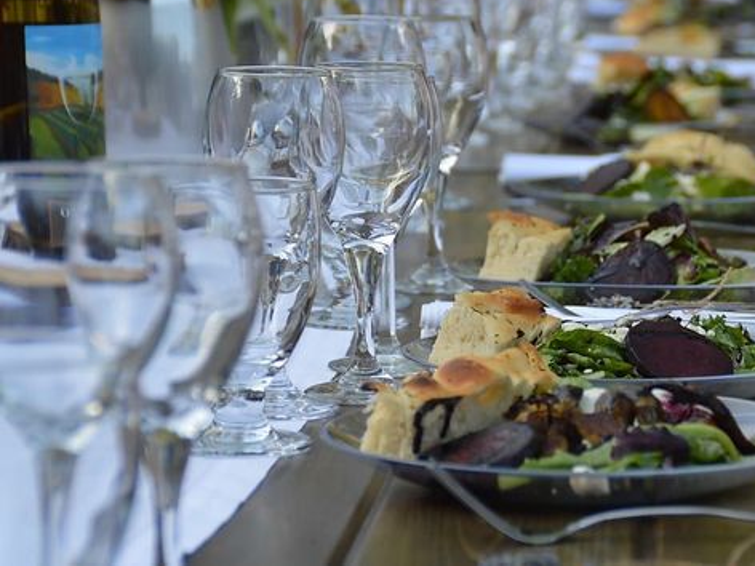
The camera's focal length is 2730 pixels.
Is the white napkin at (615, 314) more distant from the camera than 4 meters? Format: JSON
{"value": false}

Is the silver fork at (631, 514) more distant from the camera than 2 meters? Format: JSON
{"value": false}

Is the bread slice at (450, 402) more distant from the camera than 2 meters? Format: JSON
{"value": false}

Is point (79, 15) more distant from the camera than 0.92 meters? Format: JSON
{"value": true}

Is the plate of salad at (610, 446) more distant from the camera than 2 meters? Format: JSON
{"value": false}

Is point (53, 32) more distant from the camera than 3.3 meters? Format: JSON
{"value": false}

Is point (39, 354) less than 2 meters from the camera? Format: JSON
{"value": true}

